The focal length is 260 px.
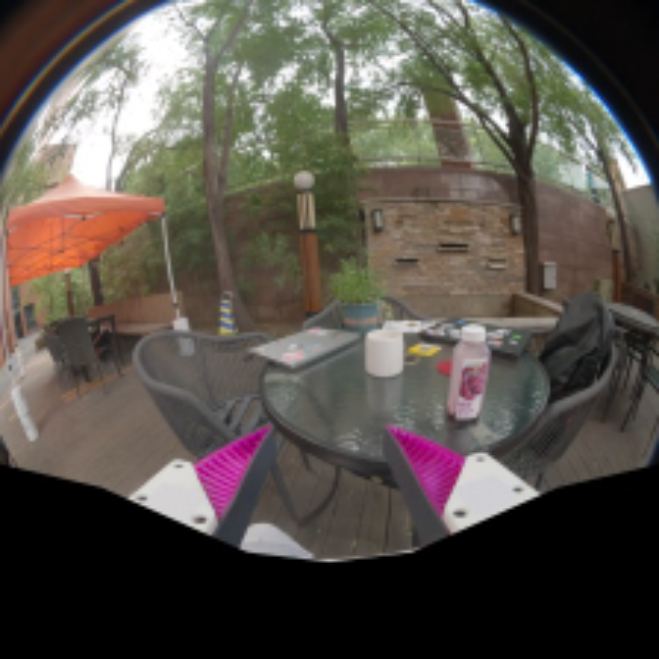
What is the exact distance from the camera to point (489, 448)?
0.990 ft

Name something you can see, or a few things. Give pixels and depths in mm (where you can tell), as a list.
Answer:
- white cup (383,354): 582 mm
- round glass bench (325,413)
- bottle (466,375)

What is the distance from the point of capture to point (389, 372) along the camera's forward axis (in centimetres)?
59.0
